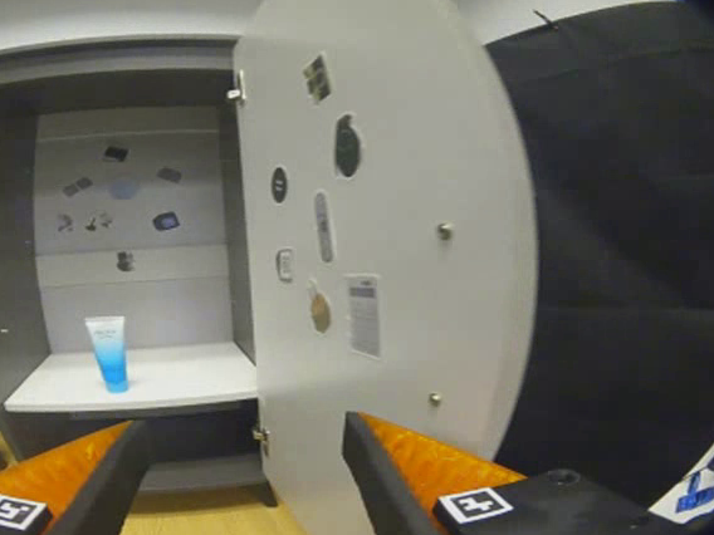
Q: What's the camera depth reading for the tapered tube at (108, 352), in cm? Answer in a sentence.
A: I'd estimate 44.7 centimeters.
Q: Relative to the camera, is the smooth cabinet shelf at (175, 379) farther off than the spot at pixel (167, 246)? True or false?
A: False.
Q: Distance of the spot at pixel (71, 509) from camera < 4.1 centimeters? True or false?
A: False.
